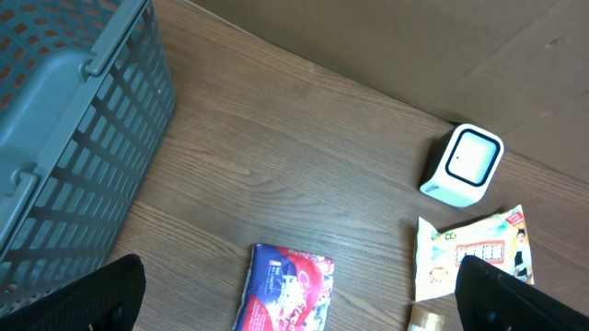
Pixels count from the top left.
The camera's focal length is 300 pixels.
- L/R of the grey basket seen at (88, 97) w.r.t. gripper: Left.
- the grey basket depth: 25.0 centimeters.
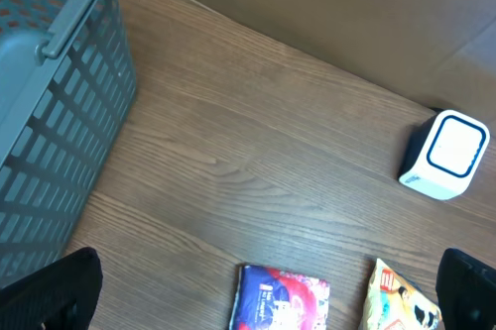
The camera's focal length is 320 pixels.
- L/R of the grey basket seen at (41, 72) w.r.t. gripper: Left.
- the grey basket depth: 25.2 centimeters.
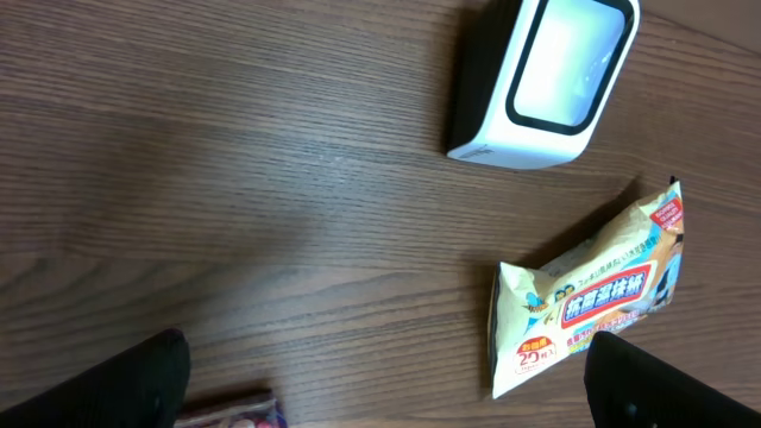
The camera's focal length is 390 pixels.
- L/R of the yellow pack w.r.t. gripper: Right.
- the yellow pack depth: 31.9 centimeters.
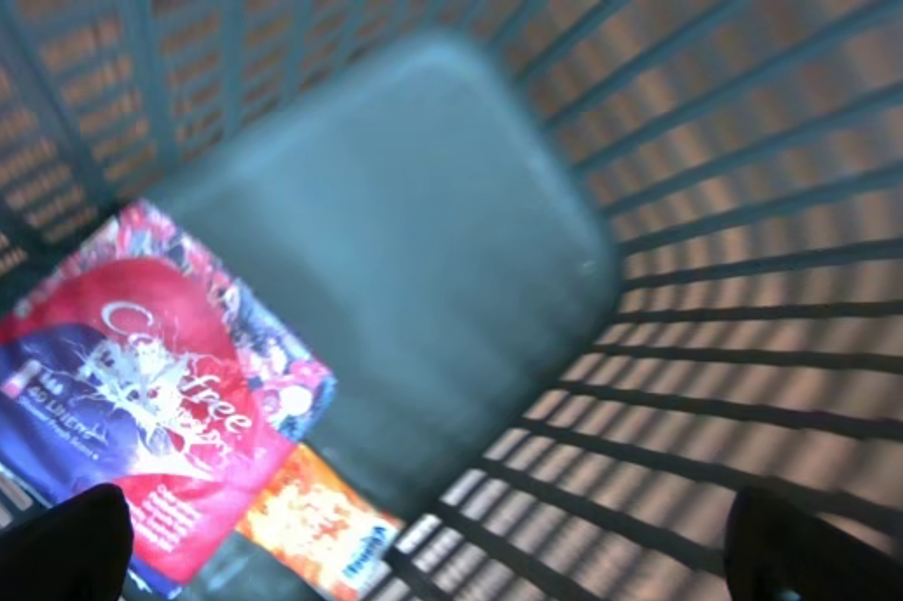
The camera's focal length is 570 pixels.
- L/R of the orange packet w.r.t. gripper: Left.
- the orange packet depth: 28.4 centimeters.
